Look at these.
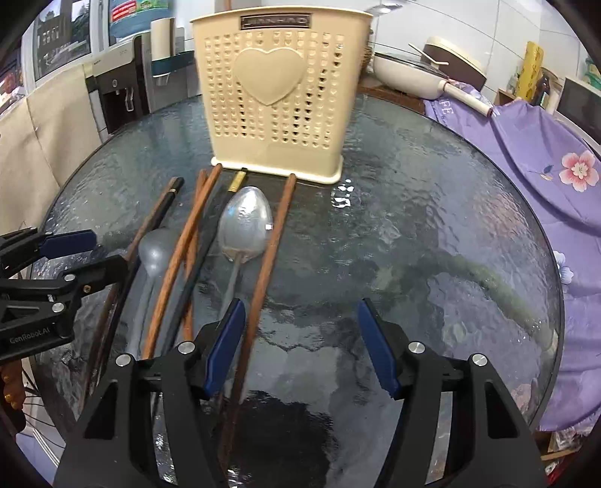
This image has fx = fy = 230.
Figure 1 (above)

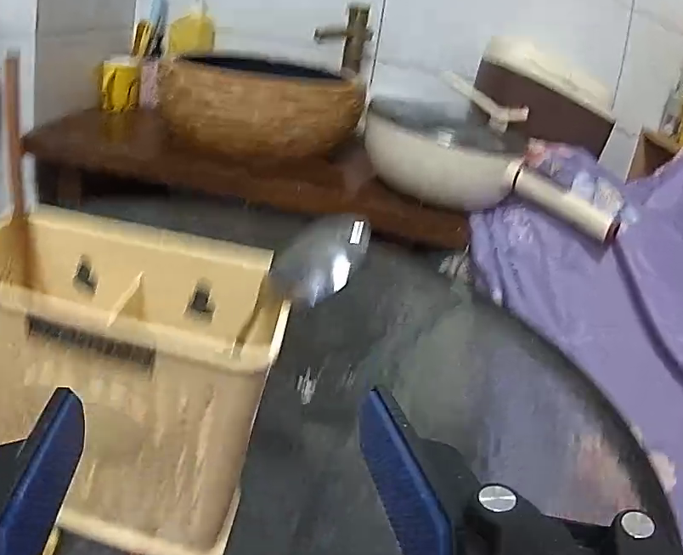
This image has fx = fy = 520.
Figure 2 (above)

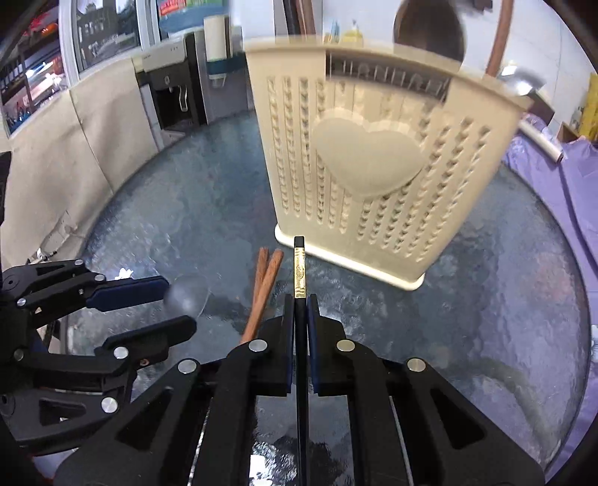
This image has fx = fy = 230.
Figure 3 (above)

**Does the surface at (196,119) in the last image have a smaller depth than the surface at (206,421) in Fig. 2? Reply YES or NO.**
NO.

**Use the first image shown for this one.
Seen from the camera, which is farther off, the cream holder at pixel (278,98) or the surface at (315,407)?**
The cream holder at pixel (278,98).

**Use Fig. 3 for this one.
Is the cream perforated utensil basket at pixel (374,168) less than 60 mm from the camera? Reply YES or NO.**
NO.

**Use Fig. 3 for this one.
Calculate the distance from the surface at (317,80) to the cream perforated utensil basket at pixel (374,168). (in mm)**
52 mm.

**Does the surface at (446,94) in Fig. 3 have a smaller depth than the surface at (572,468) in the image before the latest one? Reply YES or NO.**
YES.

